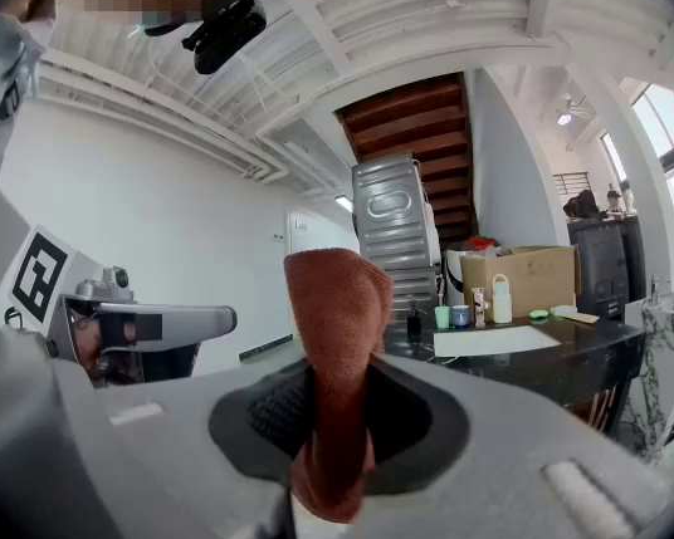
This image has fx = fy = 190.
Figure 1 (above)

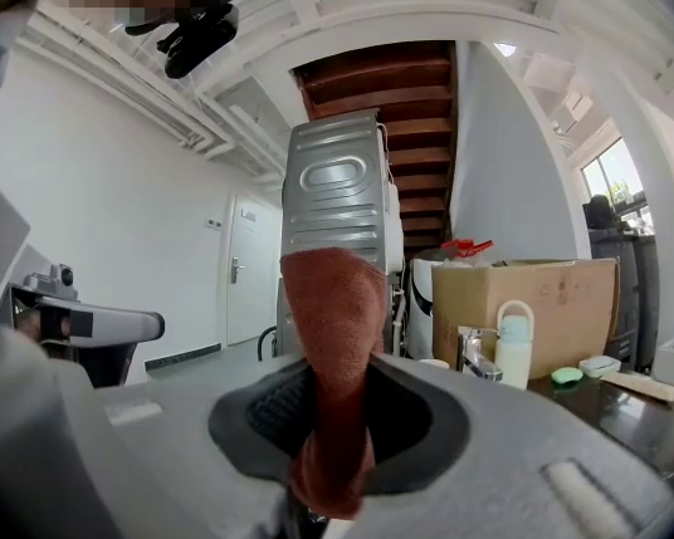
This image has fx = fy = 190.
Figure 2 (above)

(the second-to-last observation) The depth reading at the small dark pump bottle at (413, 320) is 0.86 m.
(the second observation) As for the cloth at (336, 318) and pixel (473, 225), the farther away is pixel (473, 225).
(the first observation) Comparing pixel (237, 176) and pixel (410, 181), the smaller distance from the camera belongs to pixel (410, 181).
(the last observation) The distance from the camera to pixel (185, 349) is 1.59 m.
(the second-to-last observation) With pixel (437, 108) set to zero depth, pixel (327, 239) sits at 2.38 m.
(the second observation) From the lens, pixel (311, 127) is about 0.87 m away.
